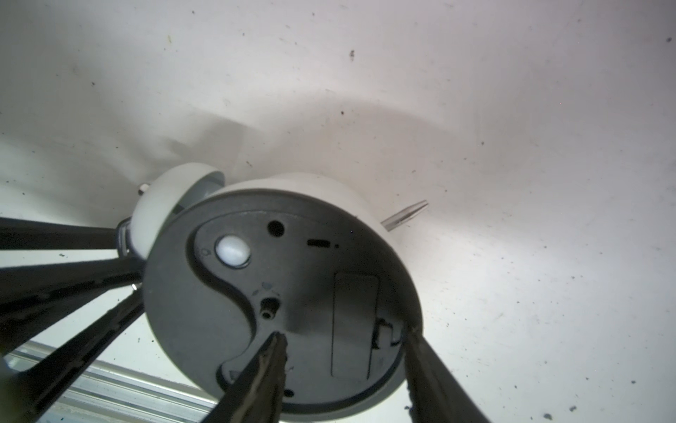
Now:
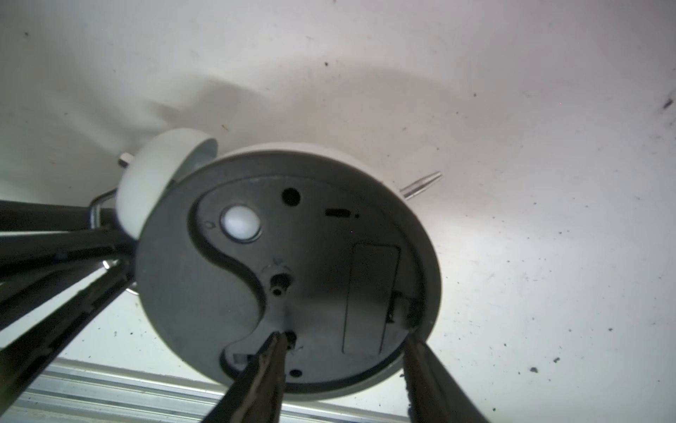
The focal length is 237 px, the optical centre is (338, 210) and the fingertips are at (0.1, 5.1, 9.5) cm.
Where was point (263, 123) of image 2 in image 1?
[273, 158]
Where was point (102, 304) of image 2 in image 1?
[127, 322]
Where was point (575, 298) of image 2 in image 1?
[593, 345]
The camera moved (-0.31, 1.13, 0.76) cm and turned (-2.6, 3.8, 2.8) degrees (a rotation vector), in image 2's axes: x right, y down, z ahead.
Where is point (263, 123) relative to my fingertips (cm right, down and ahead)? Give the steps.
Match in image 1: (273, 158)
Lens distortion: small
Corrected for the turn = (273, 158) rotated by (2.6, -3.8, -2.8) degrees = (252, 149)
Shift in y = 149 - 123 = 26 px
Pixels from centre = 149 - 210 = -61 px
Depth = (focal length * move down - pixels from centre * move ahead) / shift = (237 * 1.13 - (-61) * 0.76) / 26 = (267.81 - (-46.36)) / 26 = 314.17 / 26 = 12.1 cm
Right of the camera ~ -3.8 cm
Down from the camera ~ -4.1 cm
Offset = (right, down, depth) - fingertips = (-3.8, -4.1, 12.1) - (0.1, 5.1, 9.5) = (-3.9, -9.2, 2.6) cm
Between the fingers? no
